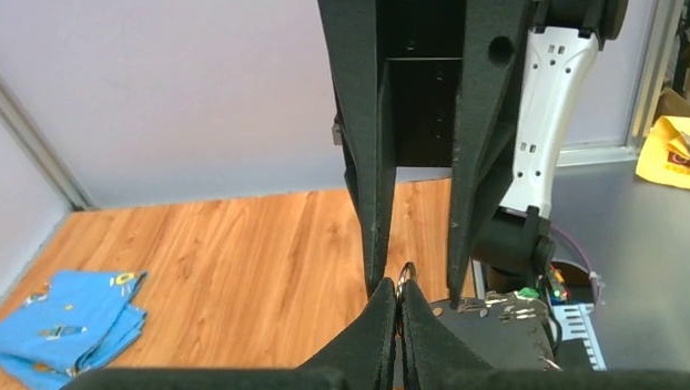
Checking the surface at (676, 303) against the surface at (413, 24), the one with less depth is the surface at (413, 24).
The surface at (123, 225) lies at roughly 86.7 centimetres from the camera.
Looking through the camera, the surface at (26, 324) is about 69.4 centimetres away.
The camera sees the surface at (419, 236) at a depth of 70.3 centimetres.
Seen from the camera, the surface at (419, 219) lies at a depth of 73.2 centimetres.
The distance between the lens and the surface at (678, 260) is 56.9 centimetres.
